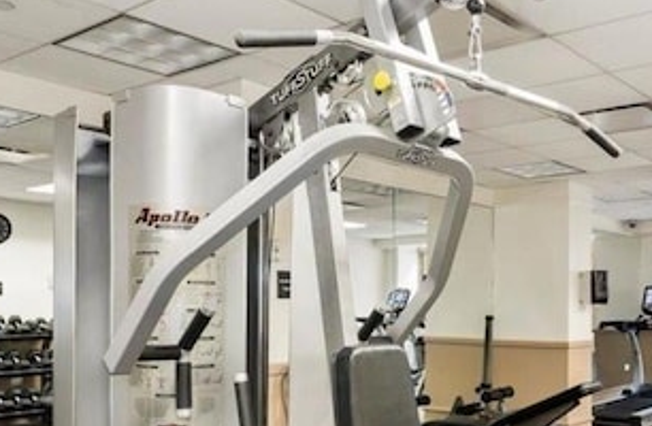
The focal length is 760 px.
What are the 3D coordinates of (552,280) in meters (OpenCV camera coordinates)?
(2.44, 0.72, 7.91)

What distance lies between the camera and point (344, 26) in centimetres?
359

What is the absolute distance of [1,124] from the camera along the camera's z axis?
453 cm

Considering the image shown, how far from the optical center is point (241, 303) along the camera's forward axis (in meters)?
2.36

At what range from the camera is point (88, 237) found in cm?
248

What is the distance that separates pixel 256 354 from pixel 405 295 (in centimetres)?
382

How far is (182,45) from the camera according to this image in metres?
3.94

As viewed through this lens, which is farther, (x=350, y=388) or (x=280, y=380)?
(x=280, y=380)

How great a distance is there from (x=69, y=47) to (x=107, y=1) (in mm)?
699

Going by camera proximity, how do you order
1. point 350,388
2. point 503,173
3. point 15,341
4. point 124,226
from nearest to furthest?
point 350,388 → point 124,226 → point 15,341 → point 503,173

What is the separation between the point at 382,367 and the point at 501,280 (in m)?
6.95

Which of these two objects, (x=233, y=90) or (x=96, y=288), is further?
(x=233, y=90)

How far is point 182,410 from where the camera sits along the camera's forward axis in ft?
6.67

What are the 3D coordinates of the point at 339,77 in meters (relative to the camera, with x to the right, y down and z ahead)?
(0.04, -0.36, 2.06)

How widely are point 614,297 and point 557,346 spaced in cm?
375

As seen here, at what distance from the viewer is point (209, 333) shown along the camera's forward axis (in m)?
2.29

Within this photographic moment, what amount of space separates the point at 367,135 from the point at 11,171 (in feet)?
10.8

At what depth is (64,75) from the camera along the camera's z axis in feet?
14.5

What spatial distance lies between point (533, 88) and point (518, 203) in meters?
3.92

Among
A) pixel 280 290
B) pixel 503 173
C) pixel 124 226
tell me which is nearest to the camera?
pixel 124 226

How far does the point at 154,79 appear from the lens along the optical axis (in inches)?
179

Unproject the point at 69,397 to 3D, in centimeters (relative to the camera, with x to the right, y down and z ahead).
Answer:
(-78, 56, 233)

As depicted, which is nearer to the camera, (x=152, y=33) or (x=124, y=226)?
(x=124, y=226)
